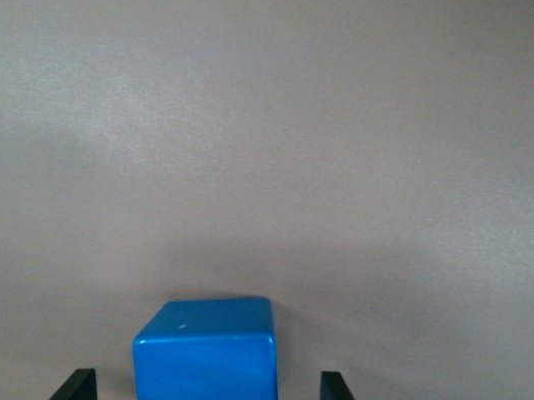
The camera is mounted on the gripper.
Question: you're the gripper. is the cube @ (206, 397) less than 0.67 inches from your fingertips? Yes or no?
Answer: no

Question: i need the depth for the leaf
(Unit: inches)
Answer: not in frame

